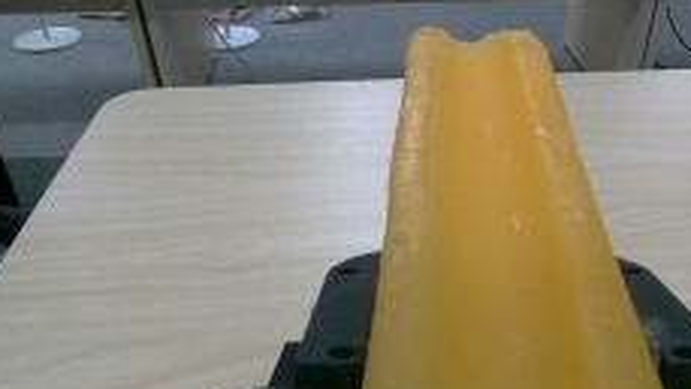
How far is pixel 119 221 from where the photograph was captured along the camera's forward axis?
0.30m

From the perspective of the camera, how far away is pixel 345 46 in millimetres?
2330

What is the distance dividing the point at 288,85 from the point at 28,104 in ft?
5.91

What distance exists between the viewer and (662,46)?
1956mm

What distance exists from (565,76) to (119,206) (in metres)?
0.28

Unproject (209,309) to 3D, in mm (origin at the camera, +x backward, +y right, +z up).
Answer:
(-252, -50, -44)

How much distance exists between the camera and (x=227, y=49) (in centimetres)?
232.0

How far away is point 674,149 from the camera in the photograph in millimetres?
335

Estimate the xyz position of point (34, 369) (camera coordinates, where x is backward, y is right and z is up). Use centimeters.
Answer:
(-23.2, -10.4, -6.0)

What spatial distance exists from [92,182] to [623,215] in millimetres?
252

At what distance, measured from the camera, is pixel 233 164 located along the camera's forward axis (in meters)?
0.34

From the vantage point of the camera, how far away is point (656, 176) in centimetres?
31.3

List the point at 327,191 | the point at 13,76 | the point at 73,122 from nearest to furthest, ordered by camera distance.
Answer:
the point at 327,191 → the point at 73,122 → the point at 13,76

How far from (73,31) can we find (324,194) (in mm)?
2415

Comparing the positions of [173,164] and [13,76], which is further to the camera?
[13,76]

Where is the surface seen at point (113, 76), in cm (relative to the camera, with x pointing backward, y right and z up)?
(-213.9, -69.4, 35.0)

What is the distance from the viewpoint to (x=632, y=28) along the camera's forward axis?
65.06 inches

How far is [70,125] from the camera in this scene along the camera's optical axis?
6.174ft

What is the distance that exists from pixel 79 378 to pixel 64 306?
0.131 ft

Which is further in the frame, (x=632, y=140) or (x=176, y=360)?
(x=632, y=140)

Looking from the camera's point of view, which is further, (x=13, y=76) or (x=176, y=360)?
(x=13, y=76)

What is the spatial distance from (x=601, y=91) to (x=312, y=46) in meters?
2.00

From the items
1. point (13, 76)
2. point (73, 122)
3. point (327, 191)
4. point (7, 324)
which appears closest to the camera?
point (7, 324)
